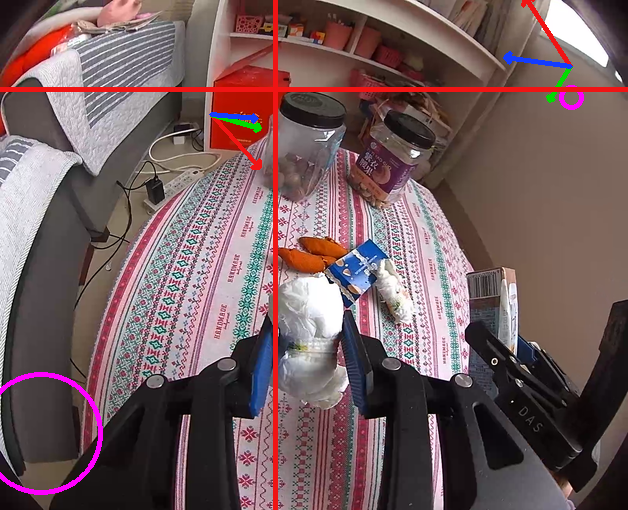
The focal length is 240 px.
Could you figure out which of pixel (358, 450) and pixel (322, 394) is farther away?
Pixel (358, 450).
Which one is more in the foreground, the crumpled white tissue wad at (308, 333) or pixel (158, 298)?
The crumpled white tissue wad at (308, 333).
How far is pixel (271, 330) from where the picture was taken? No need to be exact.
10 cm.
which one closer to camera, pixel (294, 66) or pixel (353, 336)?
Pixel (353, 336).
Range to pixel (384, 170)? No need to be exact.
37 cm.
